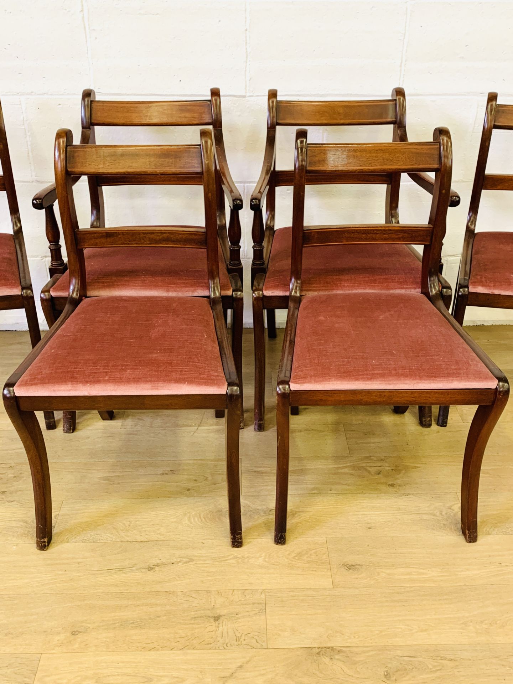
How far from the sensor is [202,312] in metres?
1.49

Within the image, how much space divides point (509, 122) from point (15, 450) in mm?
1832

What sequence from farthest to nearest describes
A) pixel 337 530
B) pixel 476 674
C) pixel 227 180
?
pixel 227 180, pixel 337 530, pixel 476 674

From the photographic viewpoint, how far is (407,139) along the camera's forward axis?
1.95m

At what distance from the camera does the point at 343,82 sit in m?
2.07

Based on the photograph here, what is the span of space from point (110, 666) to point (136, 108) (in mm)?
1585

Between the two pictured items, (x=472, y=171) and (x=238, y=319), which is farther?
(x=472, y=171)

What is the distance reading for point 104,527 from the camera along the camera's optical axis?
1.48 metres

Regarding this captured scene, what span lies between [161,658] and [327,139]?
178cm

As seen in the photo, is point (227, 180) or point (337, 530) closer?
point (337, 530)

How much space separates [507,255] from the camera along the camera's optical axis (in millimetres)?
1803

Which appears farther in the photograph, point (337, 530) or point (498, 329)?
point (498, 329)

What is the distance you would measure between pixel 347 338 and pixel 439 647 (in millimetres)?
682

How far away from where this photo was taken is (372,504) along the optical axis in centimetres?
155

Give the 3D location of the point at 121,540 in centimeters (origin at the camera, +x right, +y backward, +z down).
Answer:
(-34, -144, 50)

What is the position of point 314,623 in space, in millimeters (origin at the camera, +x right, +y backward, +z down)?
(125, -1234, 608)

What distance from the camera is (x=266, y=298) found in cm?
163

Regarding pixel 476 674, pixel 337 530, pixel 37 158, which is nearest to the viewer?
pixel 476 674

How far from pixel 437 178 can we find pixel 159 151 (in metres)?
0.70

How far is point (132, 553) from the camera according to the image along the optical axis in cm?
140

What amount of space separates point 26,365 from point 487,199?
1.84 m

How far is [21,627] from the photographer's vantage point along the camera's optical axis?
1.23m

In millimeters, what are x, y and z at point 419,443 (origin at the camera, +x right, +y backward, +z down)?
(506, -1777, 316)
